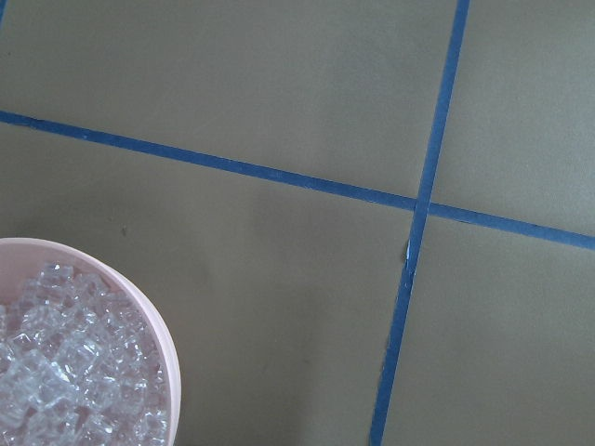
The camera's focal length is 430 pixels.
[request] Please tell me the depth of point (33, 25) as seen from the camera. [centimetres]
[reply] Around 38.5 cm.
[request] If you measured from the camera, how much farther would point (367, 96) be than point (150, 381) (centimetres)?
[reply] That's about 6.0 cm.
[request] What's the camera depth reading for point (121, 24) (centimetres)?
[reply] The camera is 38.1 cm from point (121, 24).
[request] Camera-to-point (435, 237) range (centimetres)?
[reply] I'd estimate 34.2 cm.
[request] Is the gap between the camera and point (151, 92) smaller than 20 cm?
[reply] No.
[request] What distance is point (365, 124) from the camera at (centimetres)?
[reply] 35.7 cm from the camera.
